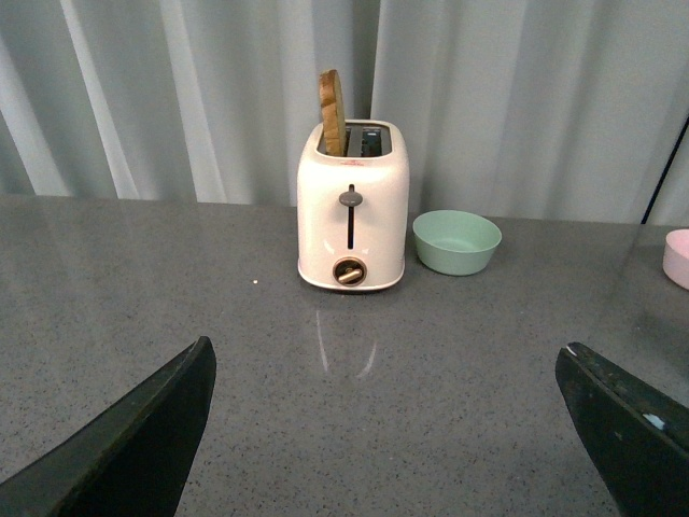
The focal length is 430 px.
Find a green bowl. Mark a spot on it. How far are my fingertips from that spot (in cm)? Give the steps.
Where the fingertips would meet: pixel (381, 355), depth ≈ 10.2 cm
Green bowl: pixel (455, 232), depth ≈ 65.2 cm
Ahead = object depth − fingertip depth = 65.2 − 10.2 = 55.0 cm
Right of the fingertips ≈ 16.1 cm
Down from the fingertips ≈ -7.1 cm
Total distance = √(ahead² + right² + down²) = √(55.0² + 16.1² + (-7.1)²) = 57.7 cm
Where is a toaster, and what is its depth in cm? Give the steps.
Pixel: (352, 196)
Edges: (297, 205), (407, 205)
Size in the image = 407 − 297 = 110 px
Physical size ≈ 12.3 cm
Depth = focal length × physical size / size in the image = 430 × 12.3 / 110 = 48.1 cm
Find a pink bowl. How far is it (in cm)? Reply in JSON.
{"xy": [675, 261], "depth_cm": 56.5}
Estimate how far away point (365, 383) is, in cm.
41.3
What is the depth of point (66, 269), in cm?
58.4
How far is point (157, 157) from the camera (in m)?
0.75
